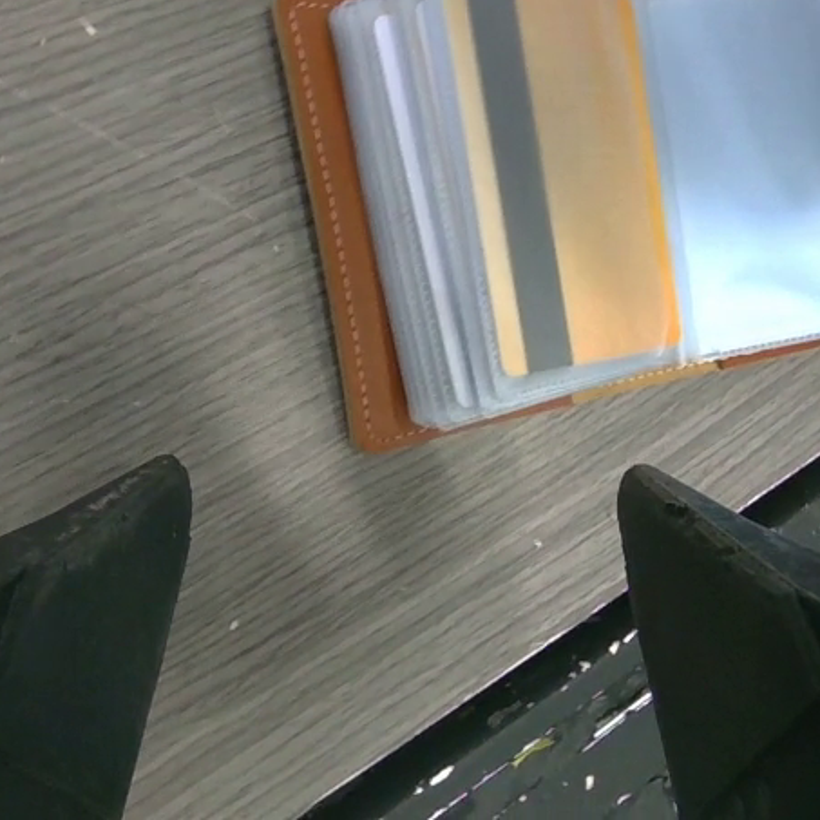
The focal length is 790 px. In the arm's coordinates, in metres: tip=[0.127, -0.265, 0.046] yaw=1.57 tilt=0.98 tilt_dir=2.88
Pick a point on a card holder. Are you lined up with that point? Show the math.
Card holder: pixel (384, 429)
Going straight down, the gripper lands at: (350, 474)
Gap right in the picture ≈ 0.006 m
Gap up in the picture ≈ 0.010 m
Picture right, in the arm's axes = (cos(yaw), sin(yaw)) = (cos(1.57), sin(1.57)) = (0.001, 1.000)
Picture up, in the arm's axes = (-sin(yaw), cos(yaw)) = (-1.000, 0.001)
Move = gap right × picture right + gap up × picture up = 0.006 × (0.001, 1.000) + 0.010 × (-1.000, 0.001) = (-0.010, 0.006) m
New position = tip + move = (0.127, -0.265) + (-0.010, 0.006) = (0.117, -0.259) m
Distance to move = √((-0.010)² + 0.006²) = 0.012 m
Lined up (within 0.02 m)? 0.012 < 0.02, so yes
